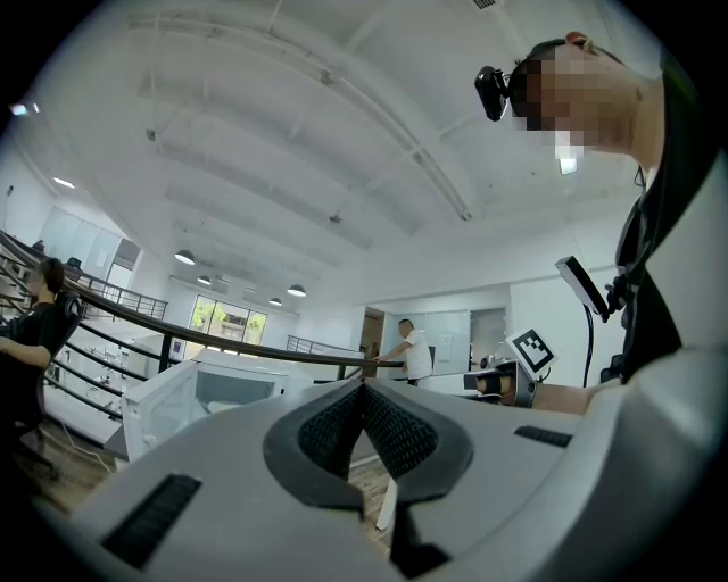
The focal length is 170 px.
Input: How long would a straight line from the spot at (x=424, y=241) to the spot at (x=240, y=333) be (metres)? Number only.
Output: 7.3
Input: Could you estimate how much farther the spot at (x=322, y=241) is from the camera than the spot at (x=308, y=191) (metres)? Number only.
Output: 1.5
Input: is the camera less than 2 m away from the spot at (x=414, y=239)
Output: no
